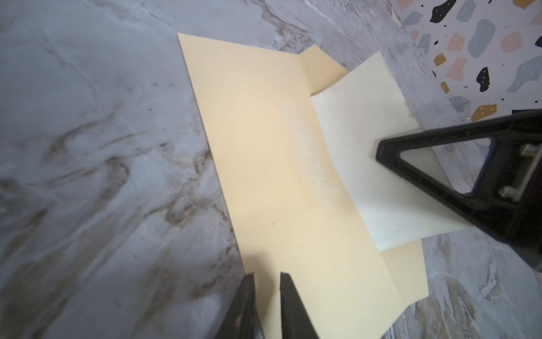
what sideways move puts the gripper in line with the tan kraft-paper envelope at column 302, row 233 in centimeters?
Answer:
right by 2.4
Would the hand remain short of the tan kraft-paper envelope at column 302, row 233 following a 1.5 centimeters forward move along its axis? Write 1 for yes and 0 for no.
Answer:
1
Along the tool's up/down axis, how far is the tan kraft-paper envelope at column 302, row 233 from the gripper's pointing line in centimeters?
Answer:
up by 0.3
